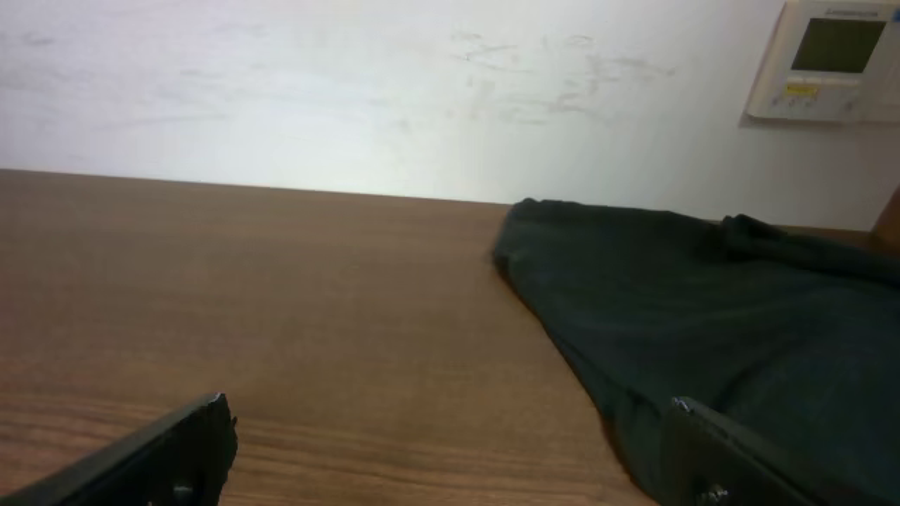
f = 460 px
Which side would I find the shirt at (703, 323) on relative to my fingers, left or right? right
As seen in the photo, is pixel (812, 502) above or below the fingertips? below
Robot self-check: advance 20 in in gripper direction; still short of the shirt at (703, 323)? no
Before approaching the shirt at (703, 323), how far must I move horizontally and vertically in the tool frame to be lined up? right 8.5 in, down 5.7 in
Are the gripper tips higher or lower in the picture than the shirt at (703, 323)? lower
